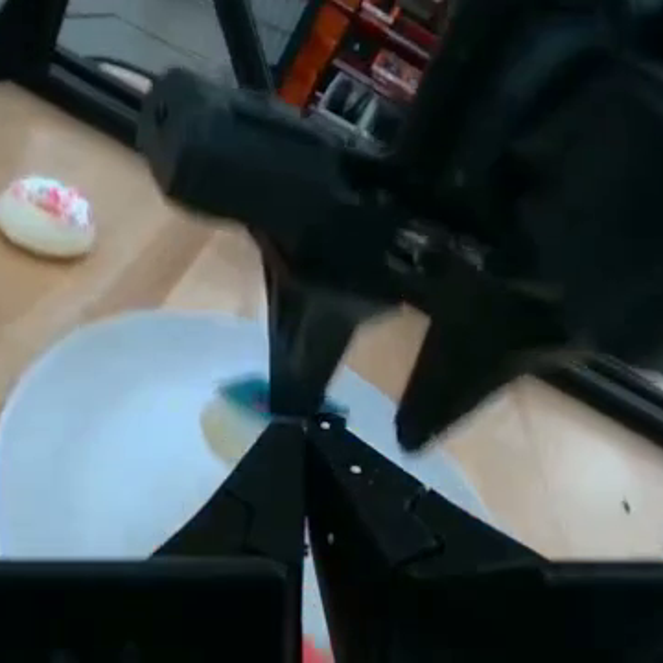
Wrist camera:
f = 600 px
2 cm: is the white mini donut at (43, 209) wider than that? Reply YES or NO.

YES.

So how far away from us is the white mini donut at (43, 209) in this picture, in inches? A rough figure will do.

The white mini donut at (43, 209) has a depth from the camera of 11 in.

